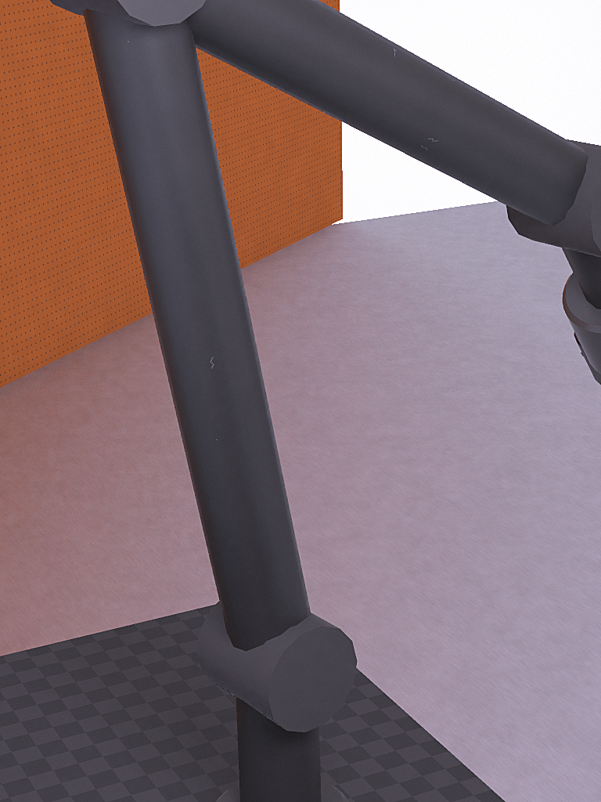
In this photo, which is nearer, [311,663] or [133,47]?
[133,47]

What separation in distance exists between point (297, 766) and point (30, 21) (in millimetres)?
3351

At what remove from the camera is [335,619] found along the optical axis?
113.35 inches

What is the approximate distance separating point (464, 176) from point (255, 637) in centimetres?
26.2

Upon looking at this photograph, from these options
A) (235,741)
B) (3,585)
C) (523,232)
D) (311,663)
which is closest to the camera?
(311,663)

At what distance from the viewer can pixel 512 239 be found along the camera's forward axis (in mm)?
5348

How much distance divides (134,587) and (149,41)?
2.357 meters

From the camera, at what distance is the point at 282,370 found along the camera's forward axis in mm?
4154

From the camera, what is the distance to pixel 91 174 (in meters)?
4.306

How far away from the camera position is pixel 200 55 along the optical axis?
4703 millimetres

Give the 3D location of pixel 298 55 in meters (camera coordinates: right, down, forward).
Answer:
(-0.001, -0.159, 0.768)

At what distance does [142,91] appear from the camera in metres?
0.733

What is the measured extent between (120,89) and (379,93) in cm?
13.4

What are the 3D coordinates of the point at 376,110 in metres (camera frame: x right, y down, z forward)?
(0.037, -0.141, 0.805)

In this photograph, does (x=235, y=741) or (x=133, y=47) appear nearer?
(x=133, y=47)

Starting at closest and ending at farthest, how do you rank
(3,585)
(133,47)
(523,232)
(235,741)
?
1. (133,47)
2. (523,232)
3. (235,741)
4. (3,585)

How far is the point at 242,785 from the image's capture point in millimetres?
910

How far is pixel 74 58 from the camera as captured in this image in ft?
13.683

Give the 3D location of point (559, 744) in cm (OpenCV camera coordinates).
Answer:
(38.7, 51.1, 248.0)

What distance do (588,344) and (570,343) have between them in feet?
11.080

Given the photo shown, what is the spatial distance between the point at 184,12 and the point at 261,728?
38.1 centimetres

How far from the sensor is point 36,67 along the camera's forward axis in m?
4.037

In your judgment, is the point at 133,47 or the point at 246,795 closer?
the point at 133,47
